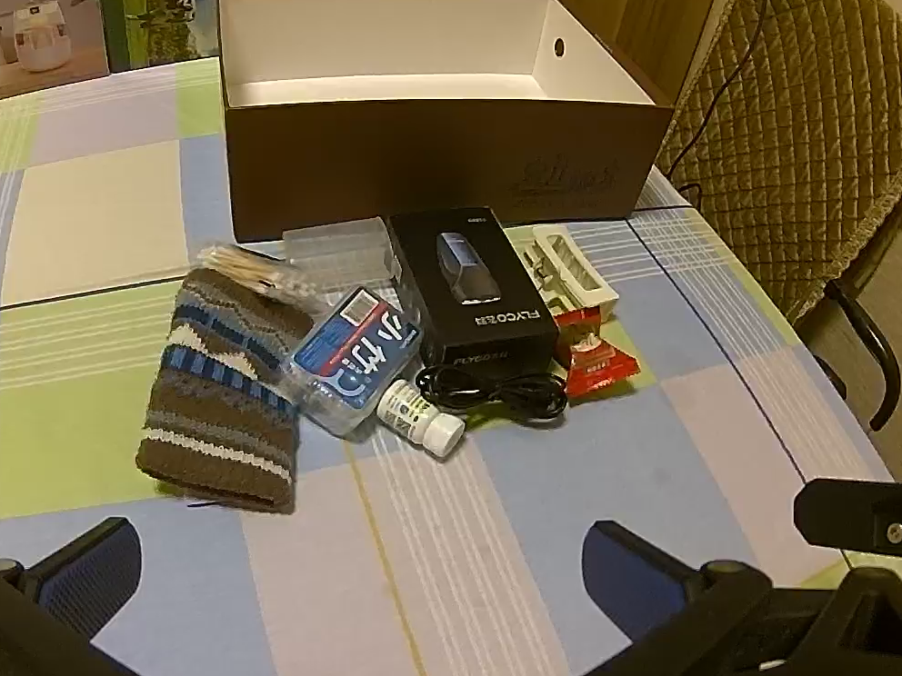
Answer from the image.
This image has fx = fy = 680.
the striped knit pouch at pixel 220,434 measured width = 3 inches
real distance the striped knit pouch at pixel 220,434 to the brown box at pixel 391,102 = 9 inches
